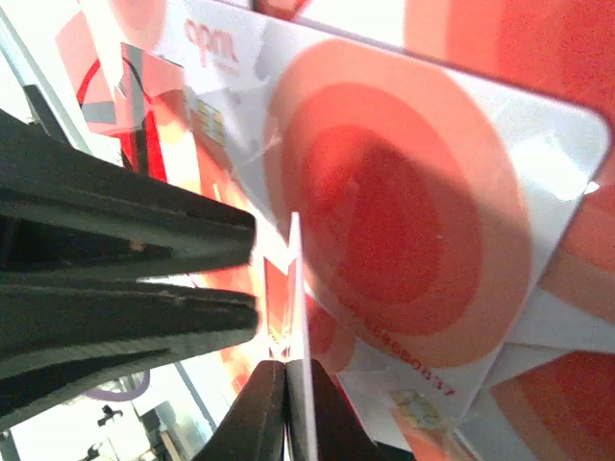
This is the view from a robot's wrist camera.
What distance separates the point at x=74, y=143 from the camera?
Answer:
30.5 centimeters
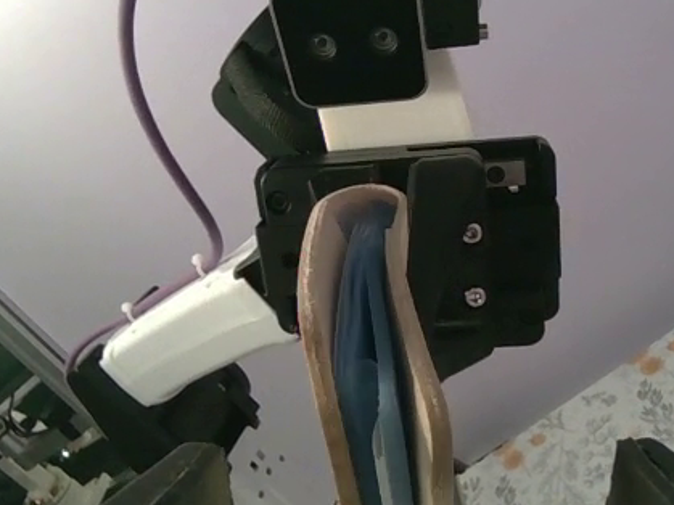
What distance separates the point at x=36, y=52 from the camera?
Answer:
74.9 centimeters
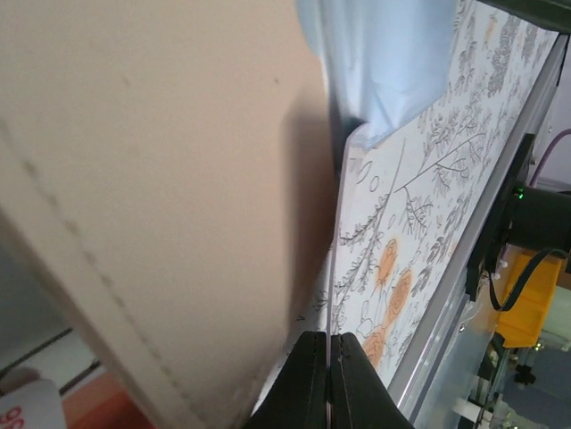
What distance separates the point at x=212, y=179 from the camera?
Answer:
7.6 centimeters
